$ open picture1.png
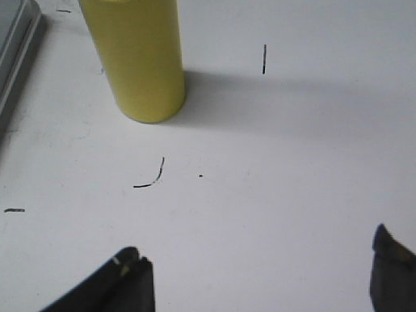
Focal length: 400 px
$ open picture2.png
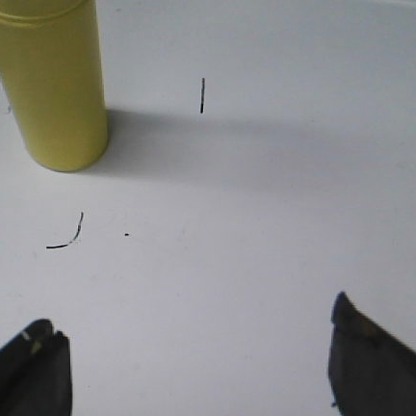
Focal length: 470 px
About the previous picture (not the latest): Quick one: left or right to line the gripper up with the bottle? left
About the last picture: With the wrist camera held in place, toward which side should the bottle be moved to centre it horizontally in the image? right
